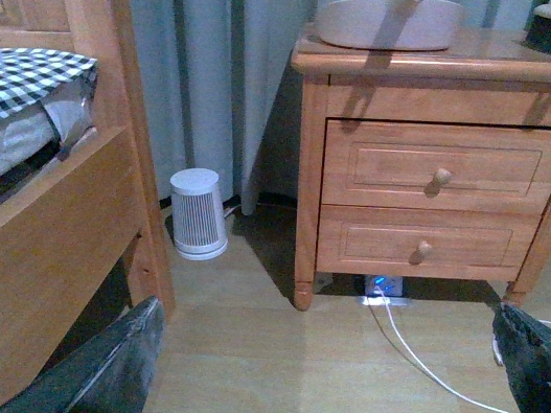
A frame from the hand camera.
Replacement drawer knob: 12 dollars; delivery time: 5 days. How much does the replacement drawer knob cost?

The replacement drawer knob costs 12 dollars.

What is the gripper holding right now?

Nothing, it's empty

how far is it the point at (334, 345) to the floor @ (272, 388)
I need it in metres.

My estimate is 0.145 m.

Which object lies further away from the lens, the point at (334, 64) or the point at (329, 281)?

The point at (329, 281), by depth.

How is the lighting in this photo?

The lighting is soft and a little dim, but the room is still easy to see.

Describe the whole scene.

A wooden dresser with round knobs stands against blue-grey curtains, with a large pale rounded object on top and a white cable on the floor in front. To the left is a wooden frame with a checkered cloth over it, and a white ribbed cylinder stands on the floor between the two. Two dark gripper fingers show at the lower edges of the view.

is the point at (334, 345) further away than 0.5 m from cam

Yep

